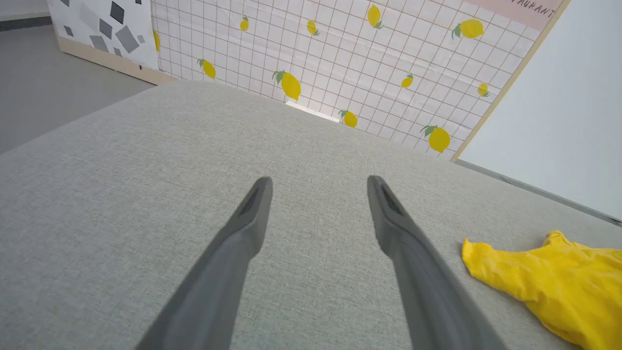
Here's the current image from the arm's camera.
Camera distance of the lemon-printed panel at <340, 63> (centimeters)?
Roughly 80.9 cm.
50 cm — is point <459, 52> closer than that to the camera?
nope
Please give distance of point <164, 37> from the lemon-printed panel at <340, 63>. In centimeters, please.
~69.5 cm
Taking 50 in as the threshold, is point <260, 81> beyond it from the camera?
nope
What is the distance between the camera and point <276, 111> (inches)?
Roughly 15.2 in from the viewpoint.
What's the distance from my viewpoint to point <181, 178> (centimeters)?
That's 22.8 cm.
